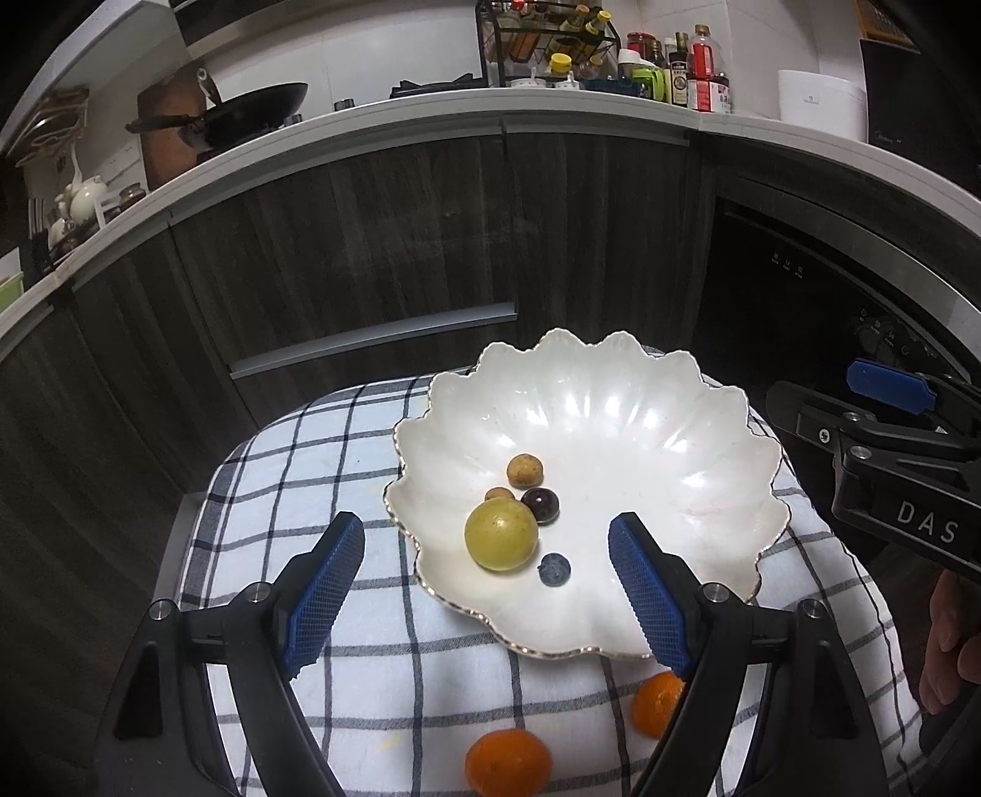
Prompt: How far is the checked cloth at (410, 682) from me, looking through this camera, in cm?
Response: Maybe 19.3 cm.

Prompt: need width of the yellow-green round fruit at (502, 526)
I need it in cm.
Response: 4.6 cm wide.

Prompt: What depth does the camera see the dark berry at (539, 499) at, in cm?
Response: Around 26.0 cm.

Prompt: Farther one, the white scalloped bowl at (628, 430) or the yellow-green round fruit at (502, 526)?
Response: It would be the white scalloped bowl.

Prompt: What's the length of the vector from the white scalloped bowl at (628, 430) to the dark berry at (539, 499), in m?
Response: It comes to 0.124 m.

